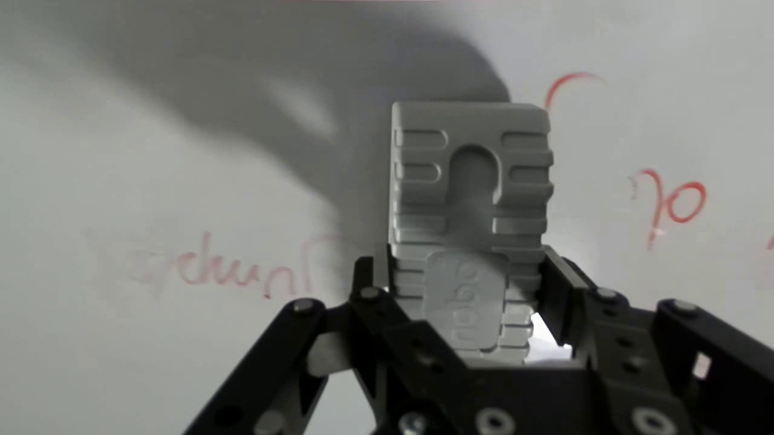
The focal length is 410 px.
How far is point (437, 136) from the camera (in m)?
0.144
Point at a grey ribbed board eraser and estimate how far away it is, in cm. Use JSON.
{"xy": [471, 188], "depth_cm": 14.6}
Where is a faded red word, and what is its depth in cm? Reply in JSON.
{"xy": [665, 203], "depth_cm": 21.4}
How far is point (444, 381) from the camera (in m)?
0.082
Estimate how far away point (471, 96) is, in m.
0.186
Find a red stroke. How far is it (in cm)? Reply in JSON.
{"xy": [573, 76], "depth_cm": 18.6}
